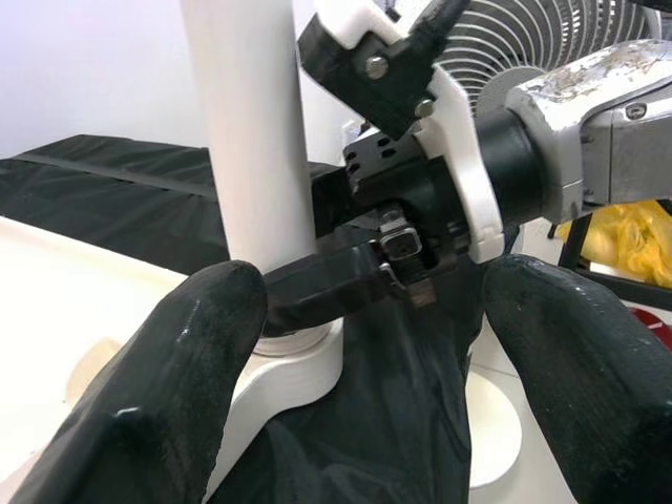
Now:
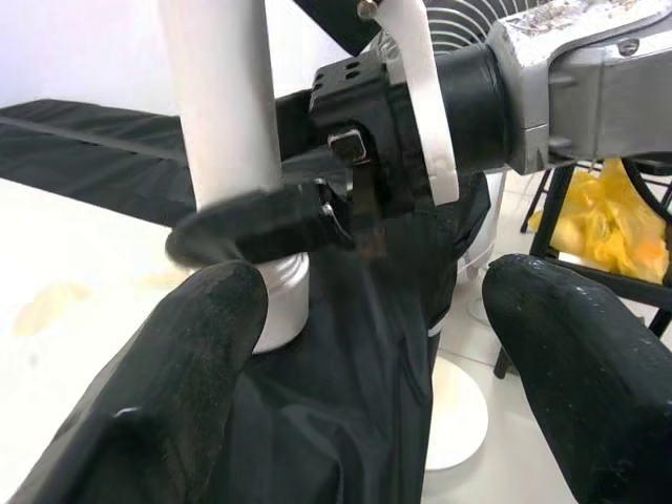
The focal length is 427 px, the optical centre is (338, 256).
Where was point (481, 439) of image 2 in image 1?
[516, 454]
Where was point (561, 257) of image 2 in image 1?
[592, 268]
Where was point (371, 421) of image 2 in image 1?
[411, 481]
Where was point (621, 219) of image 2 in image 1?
[655, 228]
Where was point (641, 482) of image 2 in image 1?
on the gripper
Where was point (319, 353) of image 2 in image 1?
[356, 406]
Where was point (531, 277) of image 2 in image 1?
on the gripper
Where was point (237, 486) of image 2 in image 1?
out of view
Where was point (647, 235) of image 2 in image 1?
out of view
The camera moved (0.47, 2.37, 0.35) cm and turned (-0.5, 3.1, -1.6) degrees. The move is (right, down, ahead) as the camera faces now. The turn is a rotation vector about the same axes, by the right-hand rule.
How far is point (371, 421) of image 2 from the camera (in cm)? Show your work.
Match in image 1: (411, 481)
Lens distortion: small
Corrected for the turn = (411, 481) rotated by (0.5, -3.1, 1.6) degrees = (381, 476)
Parallax in y = 476 − 421 = 55 px
Pixels from centre = 476 − 256 = 220 px
Depth = (focal length × move down − pixels from centre × move ahead) / parallax = (427 × 2.37 − 220 × 0.35) / 55 = (1011.99 − 77) / 55 = 934.99 / 55 = 17.0 cm
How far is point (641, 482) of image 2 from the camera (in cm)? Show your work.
Match in image 1: it moves with the camera, so can't triangulate
Depth by eye ≈ 5.8 cm
